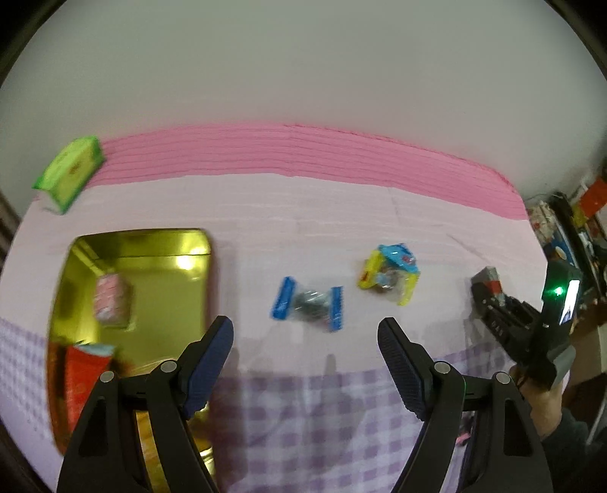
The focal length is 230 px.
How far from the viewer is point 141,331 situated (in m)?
0.172

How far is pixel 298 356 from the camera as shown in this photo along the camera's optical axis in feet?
0.619

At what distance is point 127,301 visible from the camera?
173 mm

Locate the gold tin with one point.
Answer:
(132,288)

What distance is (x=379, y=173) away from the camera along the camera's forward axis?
0.341 metres

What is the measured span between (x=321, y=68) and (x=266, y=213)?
263 mm

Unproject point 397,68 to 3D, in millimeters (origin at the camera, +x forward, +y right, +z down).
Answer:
(276, 160, -320)

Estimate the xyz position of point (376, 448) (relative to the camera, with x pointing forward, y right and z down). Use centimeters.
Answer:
(15.0, 6.6, 17.4)

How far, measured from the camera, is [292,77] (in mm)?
298

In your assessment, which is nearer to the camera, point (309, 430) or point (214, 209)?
point (309, 430)

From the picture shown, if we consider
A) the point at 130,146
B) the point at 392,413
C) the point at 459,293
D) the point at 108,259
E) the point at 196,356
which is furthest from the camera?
the point at 130,146

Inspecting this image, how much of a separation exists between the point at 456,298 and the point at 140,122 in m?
0.593

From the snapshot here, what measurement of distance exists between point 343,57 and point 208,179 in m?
0.288

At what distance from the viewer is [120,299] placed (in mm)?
163

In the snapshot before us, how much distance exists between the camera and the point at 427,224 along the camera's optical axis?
11.84 inches

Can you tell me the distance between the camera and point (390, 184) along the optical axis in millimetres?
331

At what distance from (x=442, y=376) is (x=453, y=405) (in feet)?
0.048

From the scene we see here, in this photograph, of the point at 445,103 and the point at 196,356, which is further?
the point at 445,103
